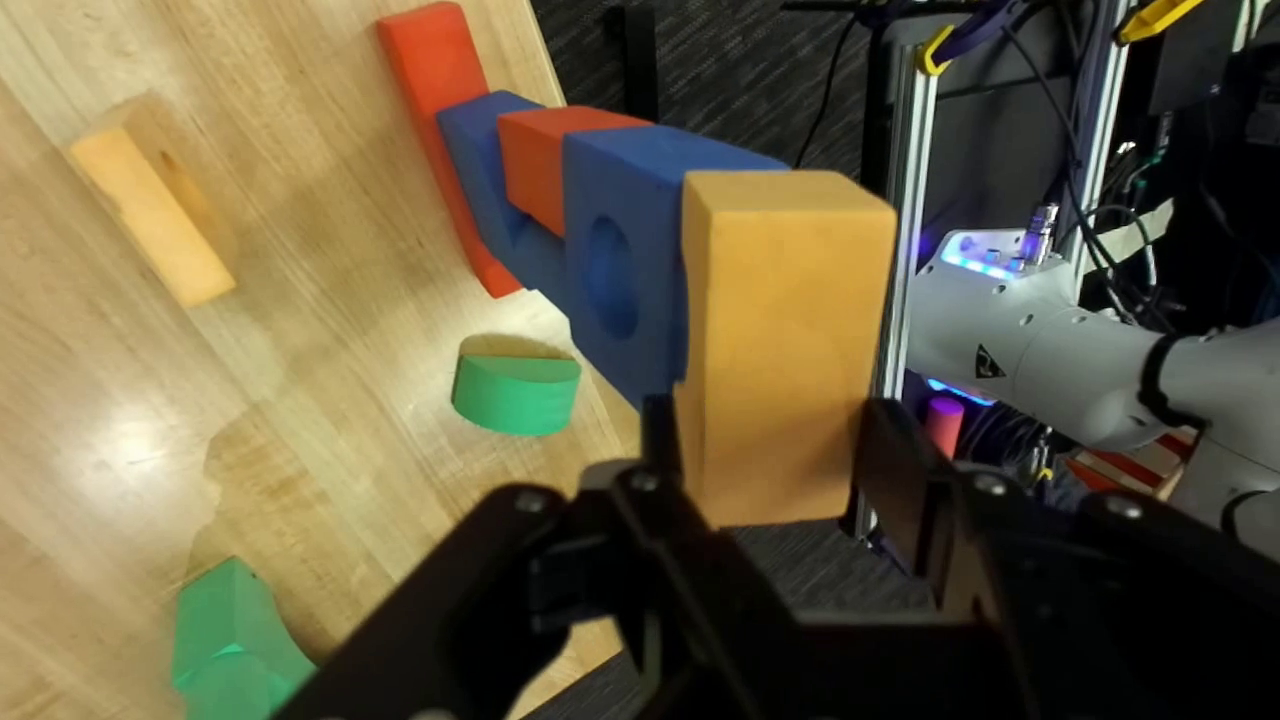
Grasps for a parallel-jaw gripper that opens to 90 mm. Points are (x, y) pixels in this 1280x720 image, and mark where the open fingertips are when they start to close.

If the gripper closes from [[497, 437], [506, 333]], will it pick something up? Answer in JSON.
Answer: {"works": true}

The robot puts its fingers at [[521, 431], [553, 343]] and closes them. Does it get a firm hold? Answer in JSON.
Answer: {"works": true}

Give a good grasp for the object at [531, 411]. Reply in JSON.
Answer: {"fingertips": [[452, 388], [584, 378]]}

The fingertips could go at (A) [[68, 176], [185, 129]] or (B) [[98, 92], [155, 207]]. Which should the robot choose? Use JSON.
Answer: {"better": "A", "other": "finger_hits_object"}

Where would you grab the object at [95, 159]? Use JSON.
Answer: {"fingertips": [[112, 227], [212, 182]]}

